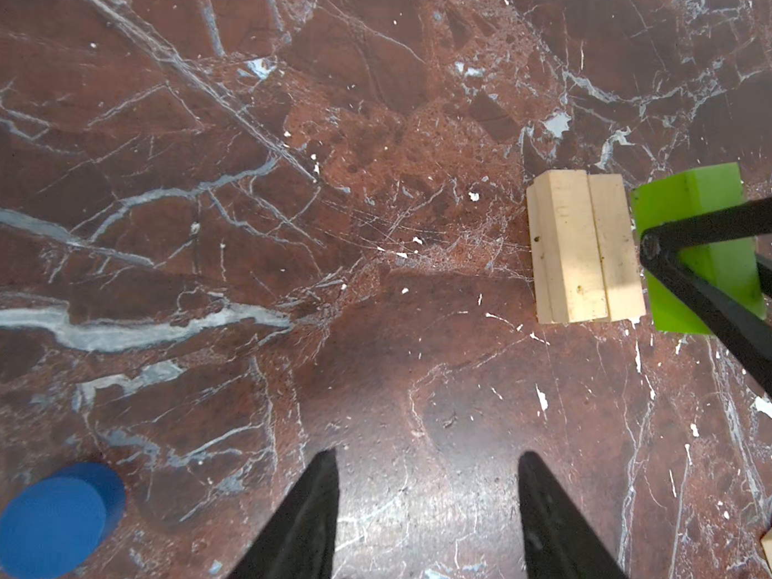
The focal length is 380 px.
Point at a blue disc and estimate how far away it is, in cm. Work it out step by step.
Location: (51, 524)
Opposite edges: (20, 494), (79, 565)
Apparent size = √((79 - 20)² + (565 - 494)²) = 92 px
Physical size ≈ 3.0 cm
Distance from the camera = focal length × physical size / apparent size = 380 × 3.0 / 92 = 12.4 cm
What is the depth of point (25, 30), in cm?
15.4
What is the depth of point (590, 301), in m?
0.194
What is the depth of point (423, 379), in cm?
19.0
